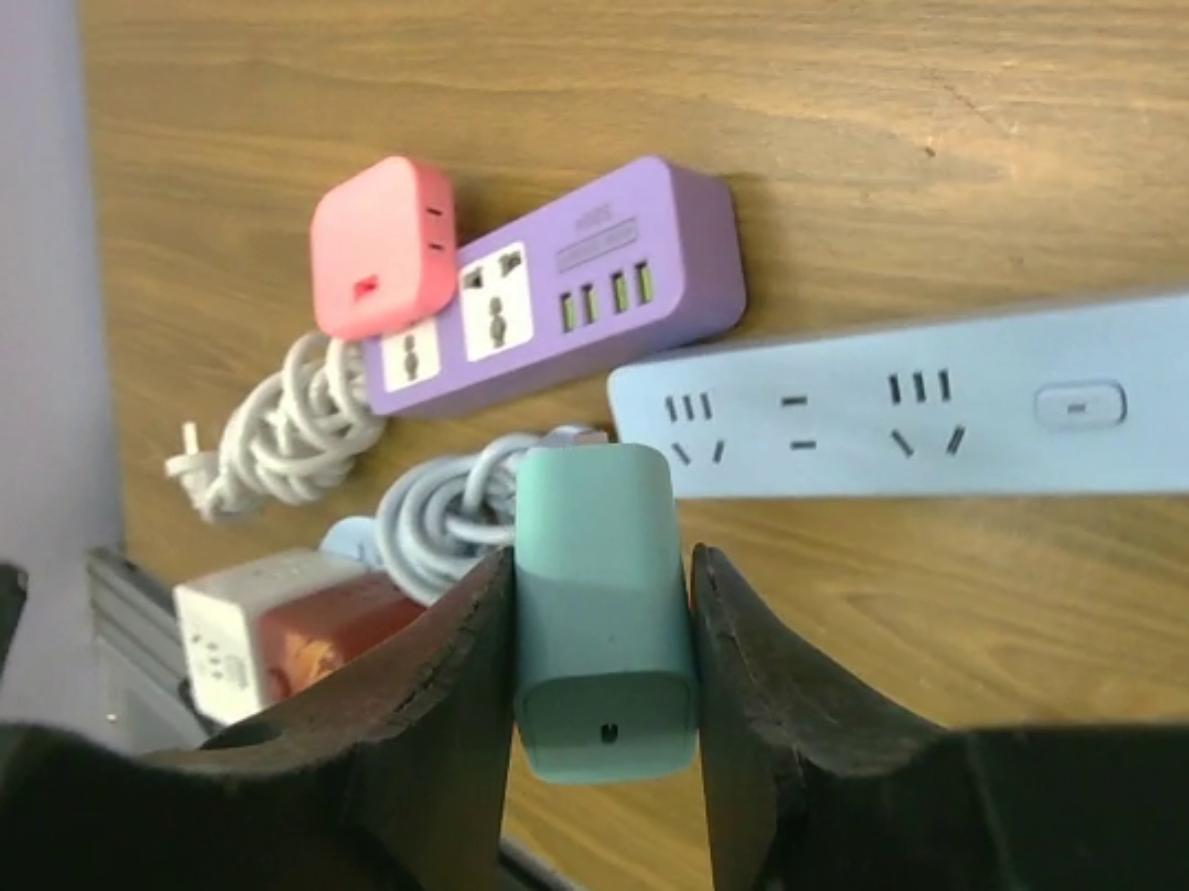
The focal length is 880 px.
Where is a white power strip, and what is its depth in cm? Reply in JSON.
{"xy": [1161, 393], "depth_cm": 18.2}
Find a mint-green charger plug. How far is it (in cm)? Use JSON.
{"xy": [607, 691], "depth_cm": 12.2}
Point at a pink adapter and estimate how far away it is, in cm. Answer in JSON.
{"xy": [382, 228], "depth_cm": 30.4}
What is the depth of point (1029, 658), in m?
0.241
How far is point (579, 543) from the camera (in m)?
0.134
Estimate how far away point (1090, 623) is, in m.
0.229
